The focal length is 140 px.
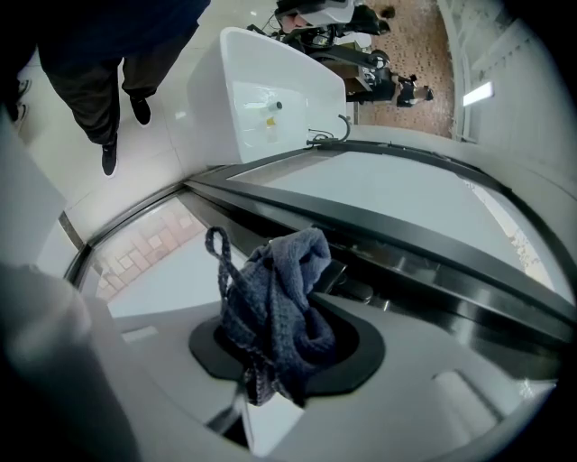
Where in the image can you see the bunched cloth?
(281, 303)

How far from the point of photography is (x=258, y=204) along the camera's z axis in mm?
341

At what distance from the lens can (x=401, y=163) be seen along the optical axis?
2.793 feet

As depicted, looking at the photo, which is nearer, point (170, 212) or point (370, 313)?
point (370, 313)

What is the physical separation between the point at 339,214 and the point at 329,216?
2.0 cm

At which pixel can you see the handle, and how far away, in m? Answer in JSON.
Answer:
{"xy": [351, 281], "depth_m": 0.177}

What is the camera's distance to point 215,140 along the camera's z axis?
2.178 feet

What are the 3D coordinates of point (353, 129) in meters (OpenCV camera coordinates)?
(1.114, -1.675, 1.893)

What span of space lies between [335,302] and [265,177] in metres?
0.804

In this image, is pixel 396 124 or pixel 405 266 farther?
pixel 396 124

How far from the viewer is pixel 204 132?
2.241 ft

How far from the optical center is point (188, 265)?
0.263 metres

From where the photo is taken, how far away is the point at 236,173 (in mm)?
950

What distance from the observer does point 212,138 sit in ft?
2.199

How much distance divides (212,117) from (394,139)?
7.892 ft

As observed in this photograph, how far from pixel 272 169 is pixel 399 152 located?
4.453 ft

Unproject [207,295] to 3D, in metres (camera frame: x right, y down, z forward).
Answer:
(-0.141, 0.119, 0.204)

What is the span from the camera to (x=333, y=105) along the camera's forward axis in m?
1.134

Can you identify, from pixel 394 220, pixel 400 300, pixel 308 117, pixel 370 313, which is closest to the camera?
pixel 370 313
